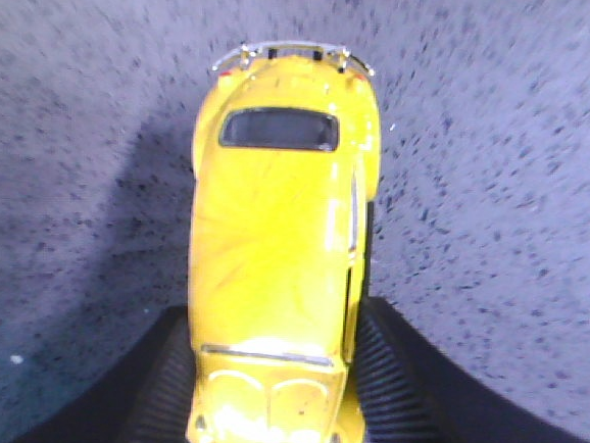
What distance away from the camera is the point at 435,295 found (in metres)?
0.177

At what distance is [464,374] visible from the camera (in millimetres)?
81

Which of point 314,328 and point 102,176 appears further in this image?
point 102,176

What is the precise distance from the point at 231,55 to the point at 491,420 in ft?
0.482

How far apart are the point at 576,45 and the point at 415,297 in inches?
3.94

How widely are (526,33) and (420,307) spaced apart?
0.100 m

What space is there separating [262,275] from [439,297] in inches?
3.78

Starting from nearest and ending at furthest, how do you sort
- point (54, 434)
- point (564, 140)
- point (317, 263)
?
1. point (54, 434)
2. point (317, 263)
3. point (564, 140)

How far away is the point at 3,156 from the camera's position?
0.188 metres

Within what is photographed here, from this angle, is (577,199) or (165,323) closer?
(165,323)

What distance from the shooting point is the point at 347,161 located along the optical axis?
0.337 feet

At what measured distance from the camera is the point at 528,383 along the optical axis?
0.576 ft

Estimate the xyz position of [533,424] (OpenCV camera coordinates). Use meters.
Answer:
(0.031, 0.027, 0.068)

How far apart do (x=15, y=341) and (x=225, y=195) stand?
137 mm

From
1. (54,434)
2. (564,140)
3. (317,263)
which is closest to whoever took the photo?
(54,434)

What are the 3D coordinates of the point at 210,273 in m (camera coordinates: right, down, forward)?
(-0.017, 0.011, 0.103)

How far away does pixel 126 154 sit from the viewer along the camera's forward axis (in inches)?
7.25

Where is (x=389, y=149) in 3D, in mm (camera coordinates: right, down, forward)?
(33, -25, 175)

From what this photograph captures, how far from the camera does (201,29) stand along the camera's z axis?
178 mm

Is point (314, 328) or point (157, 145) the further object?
point (157, 145)

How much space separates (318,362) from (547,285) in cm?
10.8

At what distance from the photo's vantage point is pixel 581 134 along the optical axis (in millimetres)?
169

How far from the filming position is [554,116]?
0.557 feet
